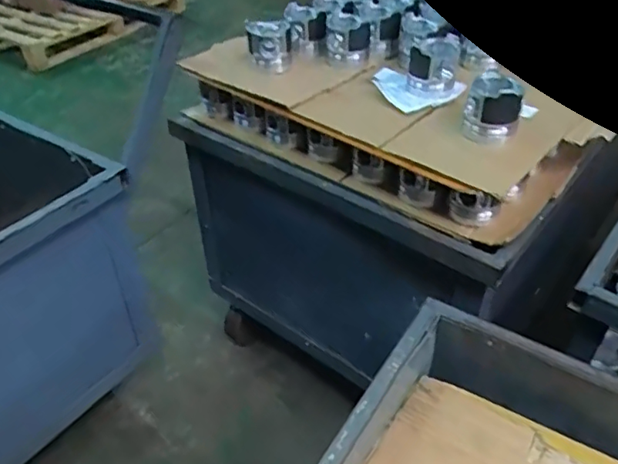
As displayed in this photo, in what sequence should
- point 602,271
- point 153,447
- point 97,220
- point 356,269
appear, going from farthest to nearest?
point 153,447 > point 356,269 > point 97,220 > point 602,271

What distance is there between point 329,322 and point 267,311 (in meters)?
0.183

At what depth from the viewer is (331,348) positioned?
1.295 meters

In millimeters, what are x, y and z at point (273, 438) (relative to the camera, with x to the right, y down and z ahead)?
(-81, 478, 1310)

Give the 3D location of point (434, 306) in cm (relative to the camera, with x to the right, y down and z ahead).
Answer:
(17.0, 10.1, 77.1)

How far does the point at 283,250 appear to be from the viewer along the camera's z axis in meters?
1.259

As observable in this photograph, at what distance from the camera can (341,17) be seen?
111.1 cm

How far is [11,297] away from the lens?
3.029 feet

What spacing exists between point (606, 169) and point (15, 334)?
4.555ft

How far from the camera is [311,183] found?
1.008 m

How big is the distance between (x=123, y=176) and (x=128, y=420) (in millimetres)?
676

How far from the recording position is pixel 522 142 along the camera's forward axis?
2.860ft

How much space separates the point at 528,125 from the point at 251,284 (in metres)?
0.733

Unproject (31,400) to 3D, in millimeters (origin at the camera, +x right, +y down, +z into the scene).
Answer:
(-513, 312, 1051)

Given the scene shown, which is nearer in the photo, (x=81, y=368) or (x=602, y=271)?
(x=602, y=271)

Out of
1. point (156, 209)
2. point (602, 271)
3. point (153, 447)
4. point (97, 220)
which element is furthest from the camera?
point (156, 209)

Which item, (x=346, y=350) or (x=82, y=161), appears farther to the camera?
(x=346, y=350)

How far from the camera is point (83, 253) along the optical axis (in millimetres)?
1016

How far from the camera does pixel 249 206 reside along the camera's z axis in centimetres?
121.9

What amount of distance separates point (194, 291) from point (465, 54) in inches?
52.00

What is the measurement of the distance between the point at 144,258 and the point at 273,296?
0.771m

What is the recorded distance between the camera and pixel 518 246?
32.44 inches

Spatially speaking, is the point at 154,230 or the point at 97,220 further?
the point at 154,230
